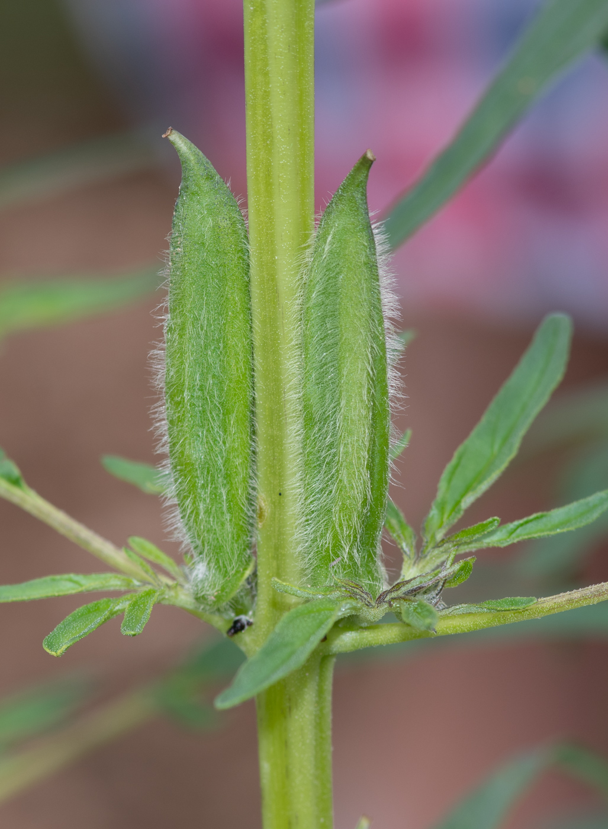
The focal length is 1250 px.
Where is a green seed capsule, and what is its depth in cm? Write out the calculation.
Position in the image: (211, 379)
Edges: (195, 147), (218, 604)
Size in the image = sqrt((218 - 195)^2 + (604 - 147)^2) = 458 px
Real size: about 2.6 cm
Depth = focal length * real size / size in the image = 1250 * 2.6 / 458 = 7.1 cm
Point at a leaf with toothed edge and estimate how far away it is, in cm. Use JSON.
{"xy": [285, 648], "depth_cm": 6.4}
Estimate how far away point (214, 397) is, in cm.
7.0
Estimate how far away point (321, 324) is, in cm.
6.7
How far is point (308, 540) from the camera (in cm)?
7.1
